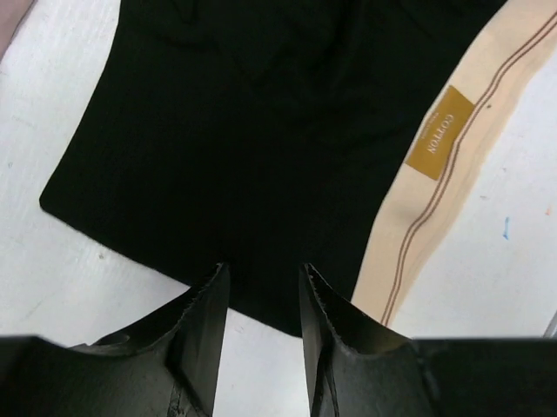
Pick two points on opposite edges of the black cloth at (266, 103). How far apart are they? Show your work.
Actual size ≈ 17.4 cm
Endpoints: (117, 31), (397, 168)
Size in the image = sqrt((397 - 117)^2 + (168 - 31)^2) = 312 px
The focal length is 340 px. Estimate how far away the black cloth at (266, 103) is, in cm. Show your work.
Depth = focal length * actual size / size in the image = 340 * 17.4 / 312 = 19.0 cm
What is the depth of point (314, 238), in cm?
21.1
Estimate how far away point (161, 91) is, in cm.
17.7
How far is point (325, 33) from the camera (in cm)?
18.6
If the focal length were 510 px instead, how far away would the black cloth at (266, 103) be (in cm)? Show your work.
Depth = focal length * actual size / size in the image = 510 * 17.4 / 312 = 28.4 cm
